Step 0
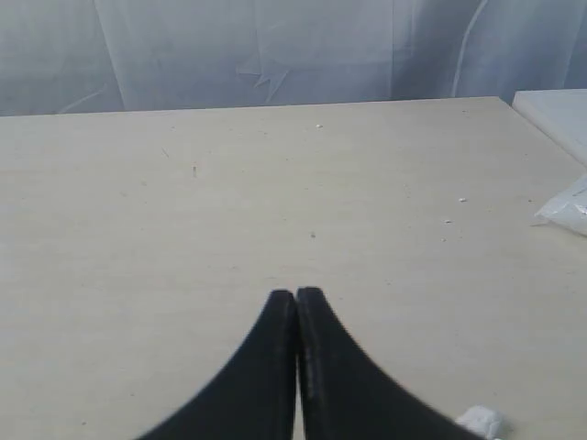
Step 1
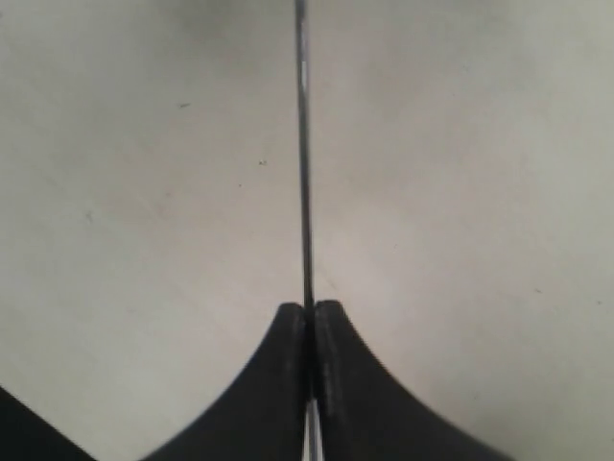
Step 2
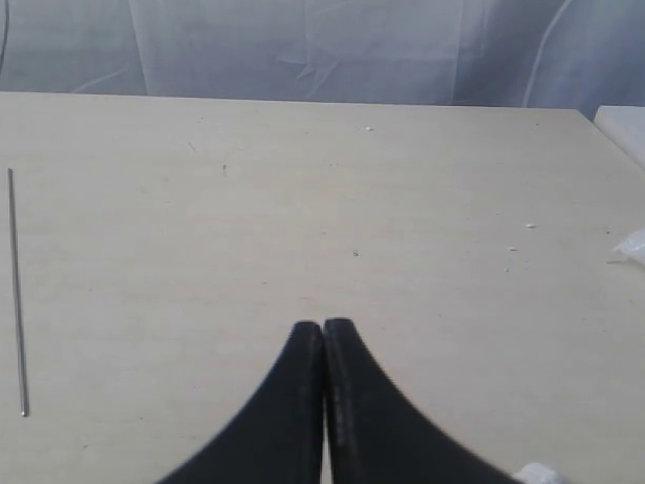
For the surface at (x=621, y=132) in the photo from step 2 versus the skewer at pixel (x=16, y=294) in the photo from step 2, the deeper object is the surface at (x=621, y=132) in the photo from step 2.
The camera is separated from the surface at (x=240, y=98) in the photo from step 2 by 80.8 cm.
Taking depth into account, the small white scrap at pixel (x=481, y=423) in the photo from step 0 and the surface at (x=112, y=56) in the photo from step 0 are 75.6 cm apart.
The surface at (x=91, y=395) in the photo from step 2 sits 30.4 cm from the camera.
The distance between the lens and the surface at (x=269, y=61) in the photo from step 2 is 77.1 cm.
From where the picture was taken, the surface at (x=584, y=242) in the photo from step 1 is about 21.4 cm away.
